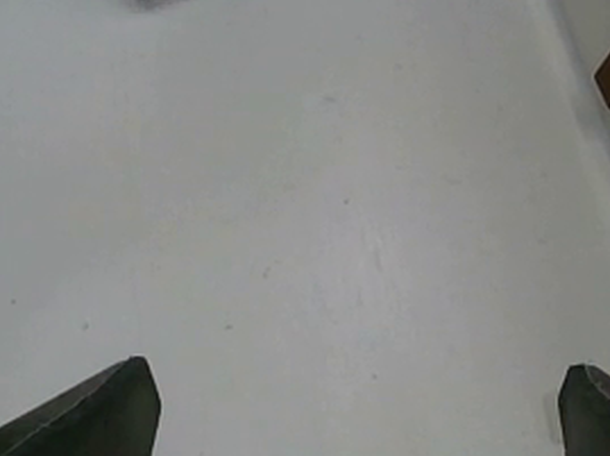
I want to know how far the spot at pixel 427,189 is from the camera. No need to be exact.
Answer: About 0.45 m
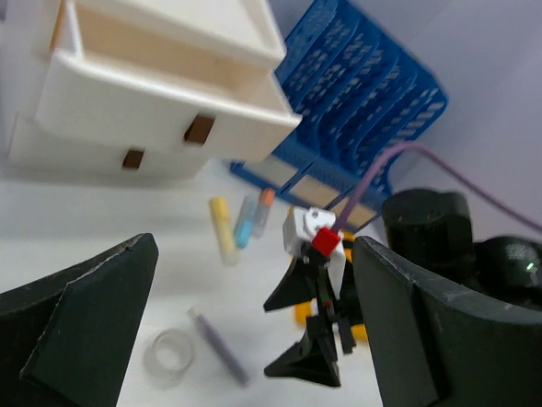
I want to know how far the pale blue marker located at 247,222 is from the camera. No need to be exact.
Answer: About 0.58 m
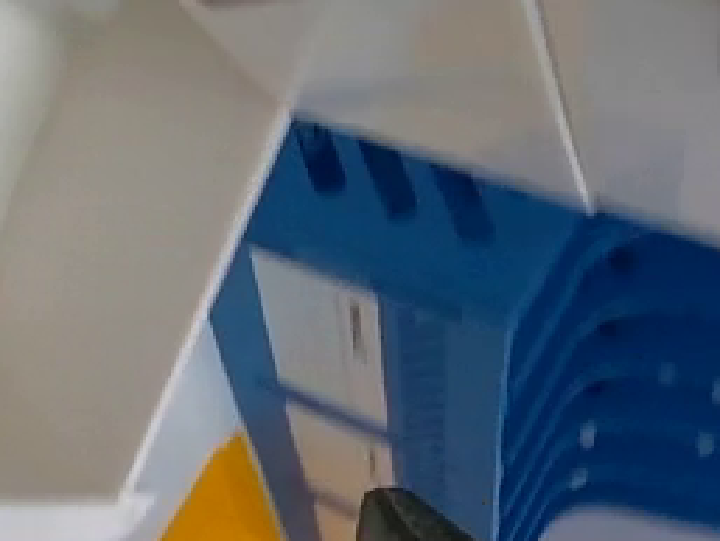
I want to know how far the spot at pixel 289,93 is from the camera. No need to be exact.
Answer: About 0.26 m
